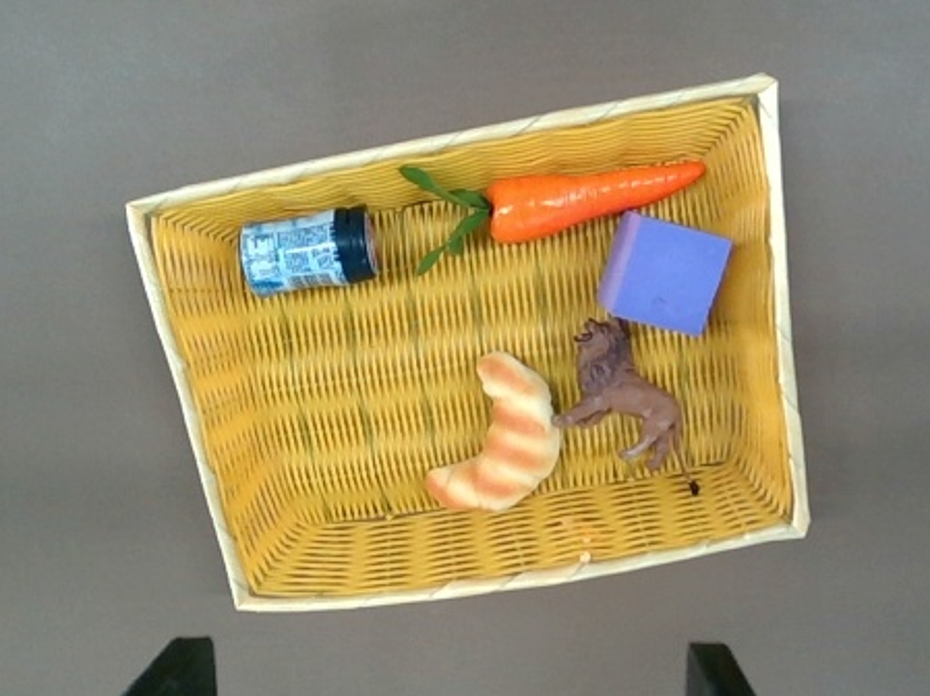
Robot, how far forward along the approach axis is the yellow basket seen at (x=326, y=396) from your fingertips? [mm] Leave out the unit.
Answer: 406
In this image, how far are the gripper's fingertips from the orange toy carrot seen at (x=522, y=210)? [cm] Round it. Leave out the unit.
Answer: 37
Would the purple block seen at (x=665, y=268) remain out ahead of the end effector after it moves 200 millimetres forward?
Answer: yes
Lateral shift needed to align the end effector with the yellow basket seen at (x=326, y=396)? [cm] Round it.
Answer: left 12
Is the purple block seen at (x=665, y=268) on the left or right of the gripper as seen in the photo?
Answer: right
